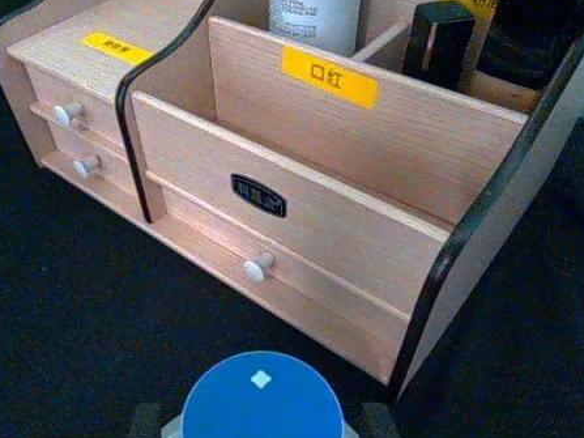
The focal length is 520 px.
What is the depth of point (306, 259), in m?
0.228
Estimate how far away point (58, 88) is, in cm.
29.4
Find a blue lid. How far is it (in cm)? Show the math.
Position in the image: (261, 416)
Endpoints: (182, 430), (342, 430)
Apparent size = 342 - 182 = 160 px
Physical size: about 5.1 cm
Depth = focal length * physical size / apparent size = 520 * 5.1 / 160 = 16.6 cm
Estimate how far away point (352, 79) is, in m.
0.222
